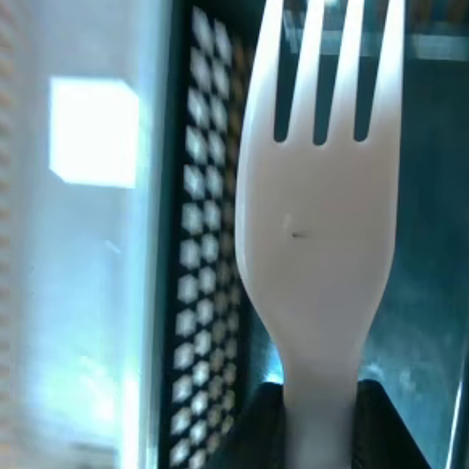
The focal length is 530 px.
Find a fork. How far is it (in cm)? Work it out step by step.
Position in the image: (316, 190)
Endpoints: (235, 240), (391, 248)
Apparent span = sqrt((391 - 235)^2 + (248 - 240)^2) = 156 px
True span ≈ 2.6 cm
Depth = focal length * true span / apparent span = 530 * 2.6 / 156 = 8.8 cm
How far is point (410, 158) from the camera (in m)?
0.22
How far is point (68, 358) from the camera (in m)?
0.26
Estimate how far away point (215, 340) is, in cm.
21.0
